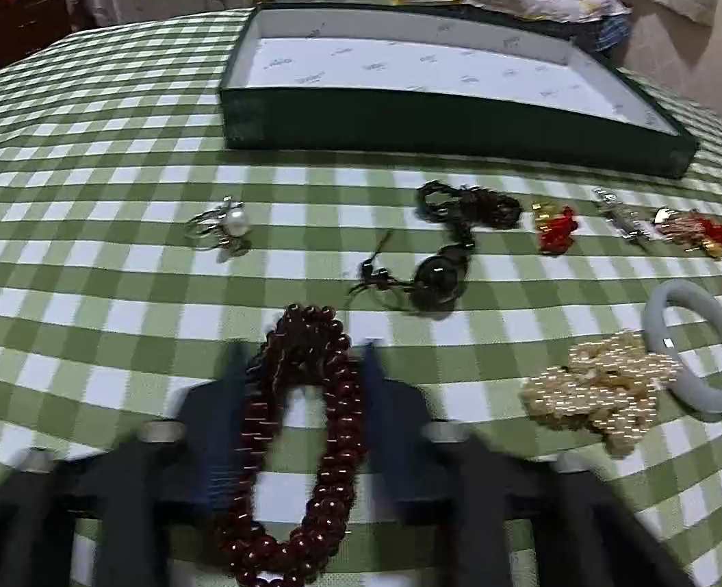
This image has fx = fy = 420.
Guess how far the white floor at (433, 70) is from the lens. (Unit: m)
0.305 m.
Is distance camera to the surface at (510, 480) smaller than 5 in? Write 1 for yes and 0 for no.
1
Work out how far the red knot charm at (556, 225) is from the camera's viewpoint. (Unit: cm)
17.6 cm.
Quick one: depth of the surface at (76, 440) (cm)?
10.2 cm.
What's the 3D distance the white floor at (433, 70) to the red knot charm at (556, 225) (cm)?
19.9 cm.
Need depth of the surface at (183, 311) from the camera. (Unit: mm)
140 mm.
